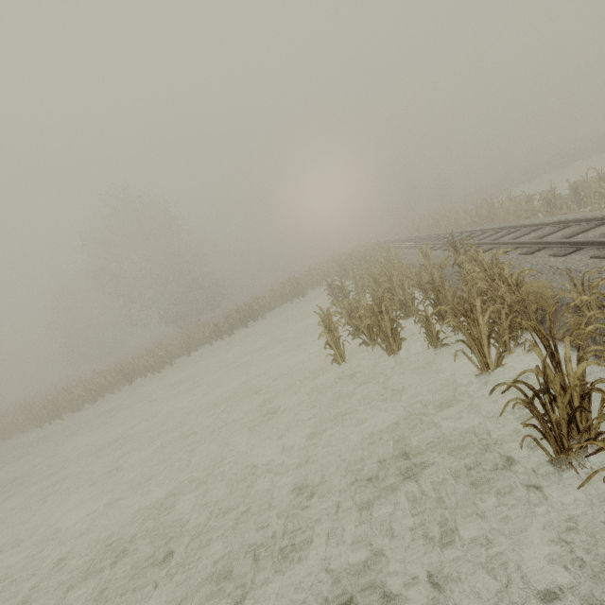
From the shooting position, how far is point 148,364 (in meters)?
21.6

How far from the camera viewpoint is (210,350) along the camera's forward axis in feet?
72.1

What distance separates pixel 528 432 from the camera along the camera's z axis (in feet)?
14.3

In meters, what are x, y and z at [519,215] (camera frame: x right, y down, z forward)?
(10.57, -4.26, 14.74)

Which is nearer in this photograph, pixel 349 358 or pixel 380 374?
pixel 380 374

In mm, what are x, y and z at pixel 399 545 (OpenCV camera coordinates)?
(1168, 2934, 3646)

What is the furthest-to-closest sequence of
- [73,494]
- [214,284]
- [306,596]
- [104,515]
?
[214,284]
[73,494]
[104,515]
[306,596]

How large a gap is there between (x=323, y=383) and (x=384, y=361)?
1831mm

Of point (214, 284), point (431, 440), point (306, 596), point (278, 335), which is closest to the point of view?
point (306, 596)

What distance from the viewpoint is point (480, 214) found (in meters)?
18.9

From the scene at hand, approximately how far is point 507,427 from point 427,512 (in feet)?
6.06

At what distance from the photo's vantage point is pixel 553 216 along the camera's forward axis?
1198 cm

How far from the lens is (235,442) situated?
25.1 ft

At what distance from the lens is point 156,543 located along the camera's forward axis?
215 inches

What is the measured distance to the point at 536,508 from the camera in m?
3.40

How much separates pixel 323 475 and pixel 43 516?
8.64 m

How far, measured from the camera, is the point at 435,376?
22.0 feet

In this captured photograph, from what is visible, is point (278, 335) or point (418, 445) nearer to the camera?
point (418, 445)

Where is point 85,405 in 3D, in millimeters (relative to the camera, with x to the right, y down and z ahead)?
(-16249, 7682, 22656)

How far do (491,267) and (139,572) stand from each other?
8361 mm

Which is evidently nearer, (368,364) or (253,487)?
(253,487)
